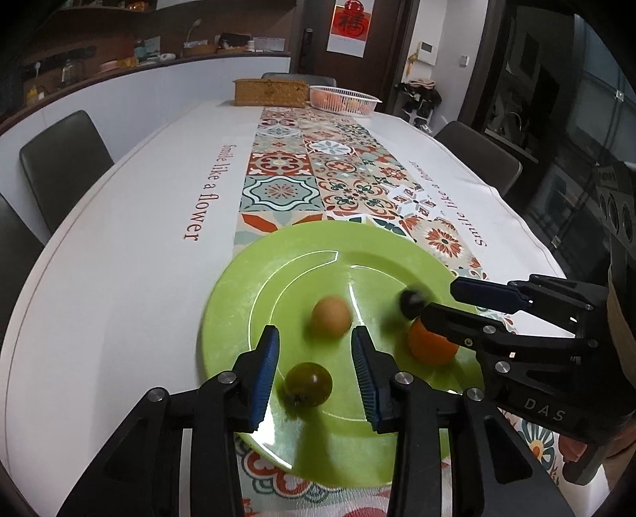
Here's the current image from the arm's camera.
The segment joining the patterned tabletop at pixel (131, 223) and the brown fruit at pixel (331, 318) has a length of 256 millimeters.
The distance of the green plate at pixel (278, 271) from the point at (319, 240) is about 51 millimeters.
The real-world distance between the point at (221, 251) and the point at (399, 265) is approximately 167 millimeters.
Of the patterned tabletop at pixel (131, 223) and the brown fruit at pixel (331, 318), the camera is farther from the patterned tabletop.
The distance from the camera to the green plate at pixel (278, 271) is 194 millimeters.
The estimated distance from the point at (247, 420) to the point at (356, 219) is 252 millimeters.
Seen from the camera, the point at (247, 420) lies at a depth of 65 millimeters.
